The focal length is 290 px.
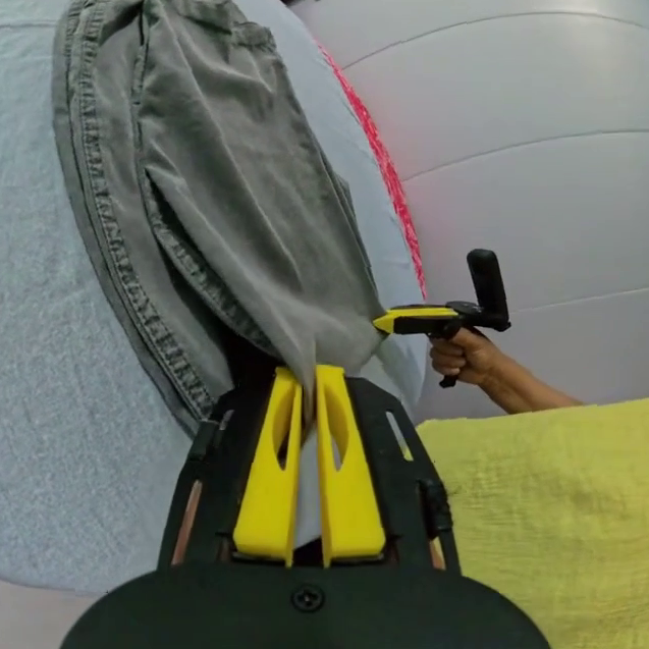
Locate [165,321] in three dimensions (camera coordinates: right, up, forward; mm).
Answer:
(-114, 5, 189)

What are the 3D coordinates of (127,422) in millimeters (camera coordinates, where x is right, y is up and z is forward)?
(-136, -63, 161)

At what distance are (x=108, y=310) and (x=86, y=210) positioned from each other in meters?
0.083

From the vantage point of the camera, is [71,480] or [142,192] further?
[142,192]

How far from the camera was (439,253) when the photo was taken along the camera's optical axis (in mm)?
1417

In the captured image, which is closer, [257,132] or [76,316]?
[76,316]

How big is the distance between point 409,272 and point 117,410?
36.12 inches

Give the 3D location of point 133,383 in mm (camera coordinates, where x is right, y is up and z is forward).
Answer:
(-135, -38, 173)

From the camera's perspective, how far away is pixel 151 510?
151mm

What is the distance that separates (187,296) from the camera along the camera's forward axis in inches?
8.23

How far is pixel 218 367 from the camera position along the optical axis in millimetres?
211

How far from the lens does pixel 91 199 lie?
0.515 feet

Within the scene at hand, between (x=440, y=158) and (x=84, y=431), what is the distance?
5.294 feet

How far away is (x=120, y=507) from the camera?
134 millimetres

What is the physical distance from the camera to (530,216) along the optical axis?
1.165 m

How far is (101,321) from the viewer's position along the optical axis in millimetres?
164

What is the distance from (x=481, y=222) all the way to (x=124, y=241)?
4.942 ft

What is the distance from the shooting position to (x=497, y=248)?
1.279 metres

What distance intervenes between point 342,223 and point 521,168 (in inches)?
49.96

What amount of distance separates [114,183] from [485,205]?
150.9 cm

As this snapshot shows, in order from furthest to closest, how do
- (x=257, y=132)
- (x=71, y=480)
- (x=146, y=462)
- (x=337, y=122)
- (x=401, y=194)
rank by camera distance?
(x=401, y=194) → (x=337, y=122) → (x=257, y=132) → (x=146, y=462) → (x=71, y=480)

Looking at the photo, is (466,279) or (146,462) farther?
(466,279)

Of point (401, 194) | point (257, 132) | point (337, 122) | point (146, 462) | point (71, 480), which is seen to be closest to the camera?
point (71, 480)
